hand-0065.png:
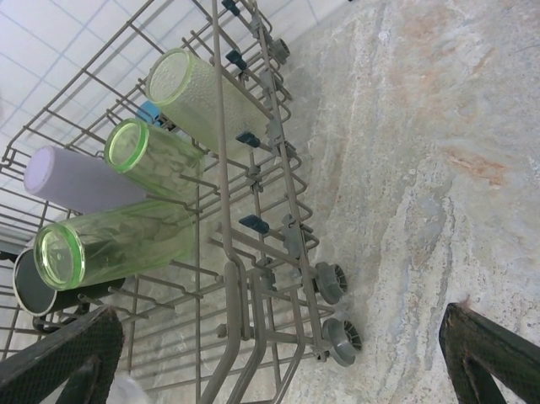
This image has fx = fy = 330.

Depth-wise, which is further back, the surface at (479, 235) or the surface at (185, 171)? The surface at (185, 171)
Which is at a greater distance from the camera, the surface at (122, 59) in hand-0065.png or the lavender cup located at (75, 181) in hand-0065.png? The surface at (122, 59) in hand-0065.png
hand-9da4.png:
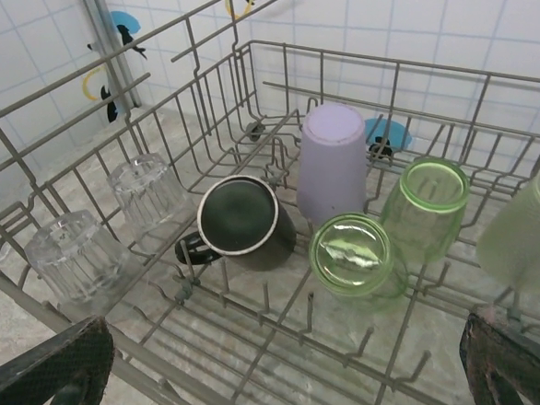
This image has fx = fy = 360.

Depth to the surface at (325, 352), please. 0.345 m
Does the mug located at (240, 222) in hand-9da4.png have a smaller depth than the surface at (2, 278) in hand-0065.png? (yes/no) Yes
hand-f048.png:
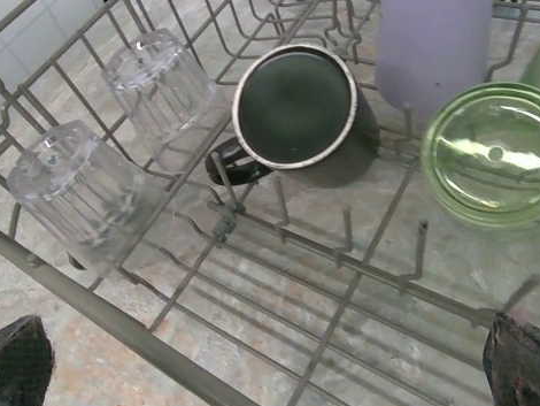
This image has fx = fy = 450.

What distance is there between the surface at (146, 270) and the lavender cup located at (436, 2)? 0.292 m
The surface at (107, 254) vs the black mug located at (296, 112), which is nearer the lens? The black mug located at (296, 112)
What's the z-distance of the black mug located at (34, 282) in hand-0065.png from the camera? 0.369 m
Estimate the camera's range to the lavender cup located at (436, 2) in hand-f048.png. 0.254 m
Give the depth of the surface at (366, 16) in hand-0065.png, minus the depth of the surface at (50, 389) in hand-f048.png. 0.073 m
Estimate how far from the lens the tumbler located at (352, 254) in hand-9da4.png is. 0.255 m
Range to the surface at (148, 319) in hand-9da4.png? 0.379 m
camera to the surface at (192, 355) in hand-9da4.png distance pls 0.370 m
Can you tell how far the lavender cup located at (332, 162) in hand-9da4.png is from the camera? 0.348 m
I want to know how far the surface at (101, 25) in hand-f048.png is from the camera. 0.627 m
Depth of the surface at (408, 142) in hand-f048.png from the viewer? 0.370 m
